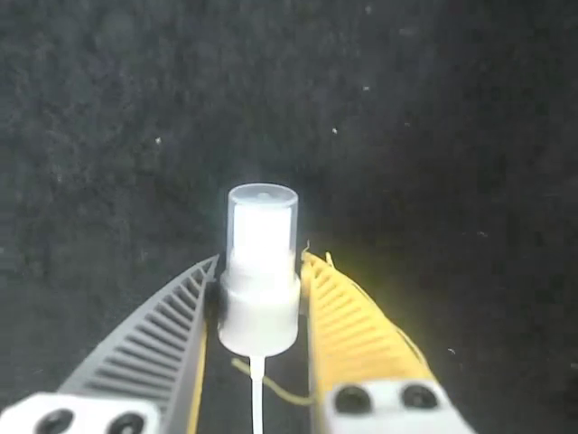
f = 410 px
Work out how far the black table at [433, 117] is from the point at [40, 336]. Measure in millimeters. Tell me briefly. The Euclidean distance from the black table at [433, 117] to the point at [40, 336] measures 152 mm.
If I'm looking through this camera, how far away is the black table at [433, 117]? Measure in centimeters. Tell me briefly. The distance between the lens and the black table at [433, 117] is 11 cm.
